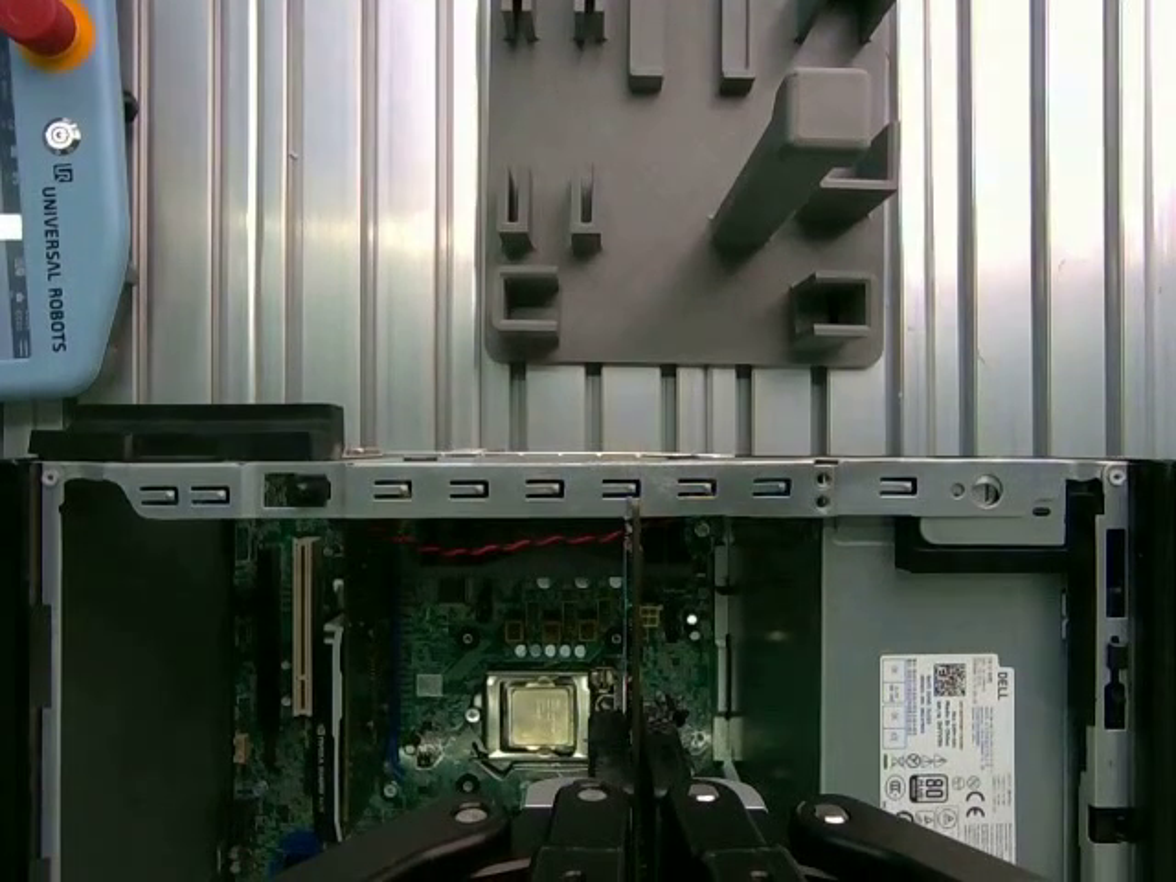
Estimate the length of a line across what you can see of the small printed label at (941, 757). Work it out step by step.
True span ≈ 4.2 cm
Edges: (881, 757), (1013, 757)
Span in pixels = 1013 − 881 = 132 px
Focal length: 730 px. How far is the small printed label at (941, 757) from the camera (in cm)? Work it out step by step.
Depth = focal length × true span ÷ span in pixels = 730 × 4.2 ÷ 132 = 23.2 cm
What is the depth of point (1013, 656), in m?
0.226
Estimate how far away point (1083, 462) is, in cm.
21.5
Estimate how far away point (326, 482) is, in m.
0.209
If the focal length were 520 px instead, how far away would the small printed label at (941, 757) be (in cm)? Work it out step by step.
Depth = focal length × true span ÷ span in pixels = 520 × 4.2 ÷ 132 = 16.5 cm
